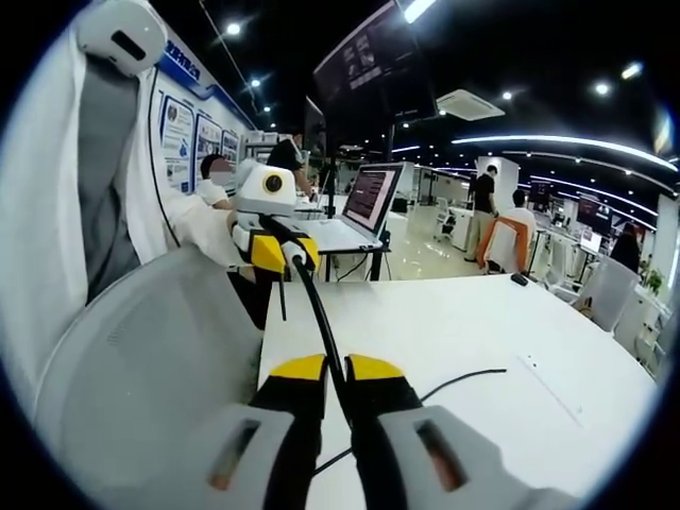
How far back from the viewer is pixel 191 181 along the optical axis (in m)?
2.057

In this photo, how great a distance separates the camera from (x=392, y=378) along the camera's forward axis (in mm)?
82

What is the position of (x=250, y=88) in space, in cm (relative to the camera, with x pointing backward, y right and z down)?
(-280.8, -153.5, -286.3)

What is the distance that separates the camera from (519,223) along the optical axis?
6.437ft

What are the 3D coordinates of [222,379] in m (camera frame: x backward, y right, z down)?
(-0.284, -0.188, 0.198)

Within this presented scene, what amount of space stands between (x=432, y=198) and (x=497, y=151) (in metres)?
2.455

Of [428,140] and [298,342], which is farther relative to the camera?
[428,140]

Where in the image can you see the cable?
(315, 308)

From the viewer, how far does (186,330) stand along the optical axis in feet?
0.845

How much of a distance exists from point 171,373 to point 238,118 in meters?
4.352

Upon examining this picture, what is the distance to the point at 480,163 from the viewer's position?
15.690 ft

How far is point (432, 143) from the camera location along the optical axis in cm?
474.6

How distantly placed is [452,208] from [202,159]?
433.3cm

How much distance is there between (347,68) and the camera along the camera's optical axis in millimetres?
558

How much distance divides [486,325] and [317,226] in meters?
0.651

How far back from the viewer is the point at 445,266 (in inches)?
118.13

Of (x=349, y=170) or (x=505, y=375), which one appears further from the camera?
(x=349, y=170)

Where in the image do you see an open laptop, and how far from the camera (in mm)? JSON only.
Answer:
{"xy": [367, 203], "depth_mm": 736}

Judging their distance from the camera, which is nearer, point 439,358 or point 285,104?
point 439,358
